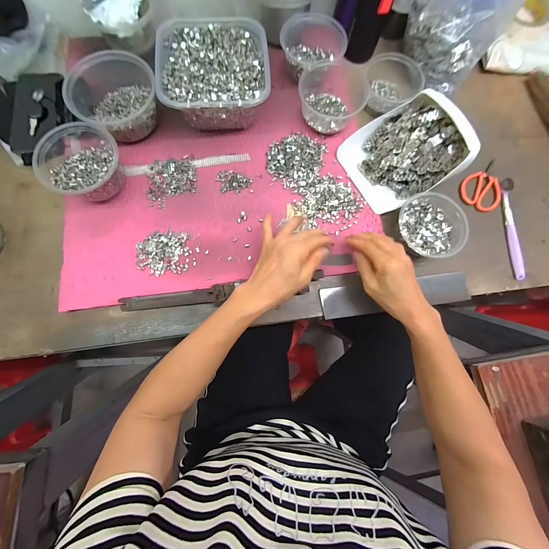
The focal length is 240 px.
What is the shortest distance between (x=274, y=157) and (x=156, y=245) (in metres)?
0.246

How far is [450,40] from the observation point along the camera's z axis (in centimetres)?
40.3

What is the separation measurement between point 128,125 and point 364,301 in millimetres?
462

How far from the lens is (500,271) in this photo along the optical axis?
0.399 metres

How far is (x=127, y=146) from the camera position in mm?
412

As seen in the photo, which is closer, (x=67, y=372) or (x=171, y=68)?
(x=171, y=68)

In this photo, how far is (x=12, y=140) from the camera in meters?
0.395

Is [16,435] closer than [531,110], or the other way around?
[531,110]

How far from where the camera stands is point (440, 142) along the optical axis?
0.368m

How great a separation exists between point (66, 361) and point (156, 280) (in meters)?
0.759

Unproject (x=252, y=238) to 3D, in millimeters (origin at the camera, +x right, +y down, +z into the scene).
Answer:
(-36, -59, 386)

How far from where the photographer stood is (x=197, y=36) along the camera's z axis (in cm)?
38.4

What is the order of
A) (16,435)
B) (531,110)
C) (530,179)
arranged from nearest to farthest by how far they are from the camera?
(530,179)
(531,110)
(16,435)

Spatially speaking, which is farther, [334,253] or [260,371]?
[260,371]

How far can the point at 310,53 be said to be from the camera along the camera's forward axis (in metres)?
0.451

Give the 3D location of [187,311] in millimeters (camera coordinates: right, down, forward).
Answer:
(-136, 57, 370)

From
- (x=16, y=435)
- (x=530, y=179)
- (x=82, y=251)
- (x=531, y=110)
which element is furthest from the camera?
(x=16, y=435)

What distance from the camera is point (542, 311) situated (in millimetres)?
886

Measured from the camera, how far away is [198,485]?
9.14 inches

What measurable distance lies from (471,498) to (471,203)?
1.395 ft

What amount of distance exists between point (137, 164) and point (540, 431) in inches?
30.27

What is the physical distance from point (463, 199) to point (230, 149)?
422 mm

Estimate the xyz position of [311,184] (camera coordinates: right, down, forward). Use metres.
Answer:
(0.063, -0.153, 0.405)
